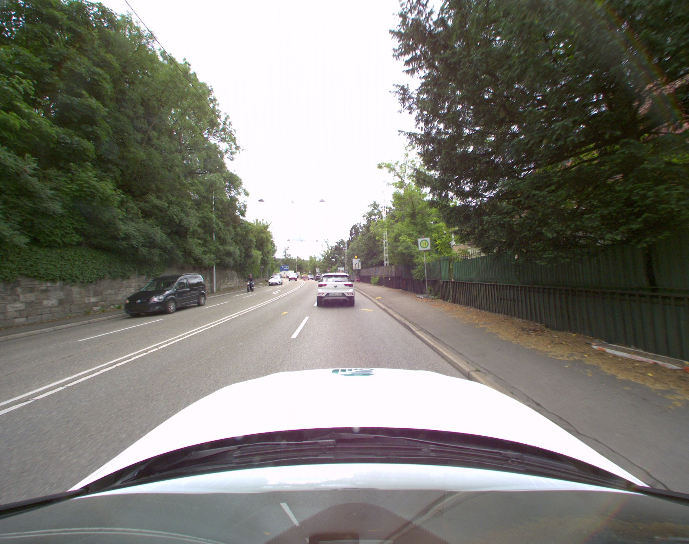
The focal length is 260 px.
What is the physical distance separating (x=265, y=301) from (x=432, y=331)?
36.6ft

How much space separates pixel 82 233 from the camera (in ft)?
40.1

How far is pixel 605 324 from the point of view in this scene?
4510mm

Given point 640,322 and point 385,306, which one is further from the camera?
point 385,306

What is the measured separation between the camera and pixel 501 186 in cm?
402

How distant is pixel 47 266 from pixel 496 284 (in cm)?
1634

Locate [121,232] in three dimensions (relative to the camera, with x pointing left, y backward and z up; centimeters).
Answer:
(1091, -1233, 180)

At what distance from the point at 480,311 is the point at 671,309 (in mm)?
4588

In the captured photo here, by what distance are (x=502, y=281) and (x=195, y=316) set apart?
36.0ft

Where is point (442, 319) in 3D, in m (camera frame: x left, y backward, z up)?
(-2.64, -7.28, -1.38)

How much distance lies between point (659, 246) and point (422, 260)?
9.80 meters

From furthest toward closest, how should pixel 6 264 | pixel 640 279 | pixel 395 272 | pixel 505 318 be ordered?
pixel 395 272 → pixel 6 264 → pixel 505 318 → pixel 640 279

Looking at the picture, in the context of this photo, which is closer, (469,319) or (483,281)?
(469,319)

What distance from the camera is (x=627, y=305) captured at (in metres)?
4.12

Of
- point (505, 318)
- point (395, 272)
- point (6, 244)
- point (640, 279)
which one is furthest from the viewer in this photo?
point (395, 272)

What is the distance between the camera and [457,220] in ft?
22.8

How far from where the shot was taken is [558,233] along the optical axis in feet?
13.4

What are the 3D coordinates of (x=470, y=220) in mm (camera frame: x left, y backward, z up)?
(-3210, -6816, 1299)

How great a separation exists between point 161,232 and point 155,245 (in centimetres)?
90

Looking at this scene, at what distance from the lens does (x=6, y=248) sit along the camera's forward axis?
29.0 feet

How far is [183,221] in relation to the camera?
54.8 feet

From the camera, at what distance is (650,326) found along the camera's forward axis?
12.6 ft

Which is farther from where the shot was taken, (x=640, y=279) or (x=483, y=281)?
(x=483, y=281)
